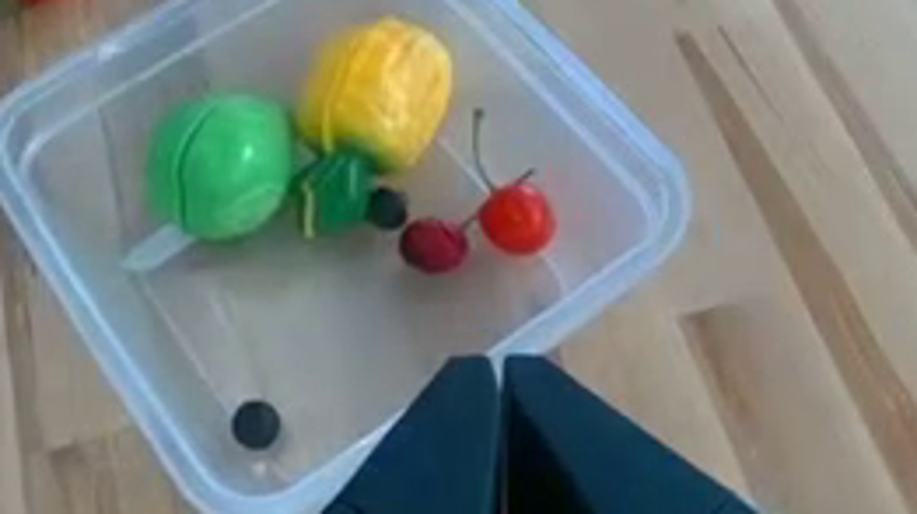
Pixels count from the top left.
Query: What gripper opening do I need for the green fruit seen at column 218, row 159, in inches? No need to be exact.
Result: The breadth of the green fruit seen at column 218, row 159 is about 2 in.
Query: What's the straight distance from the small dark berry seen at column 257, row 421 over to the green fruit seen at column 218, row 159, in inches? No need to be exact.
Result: As the crow flies, the small dark berry seen at column 257, row 421 to the green fruit seen at column 218, row 159 is 3 in.
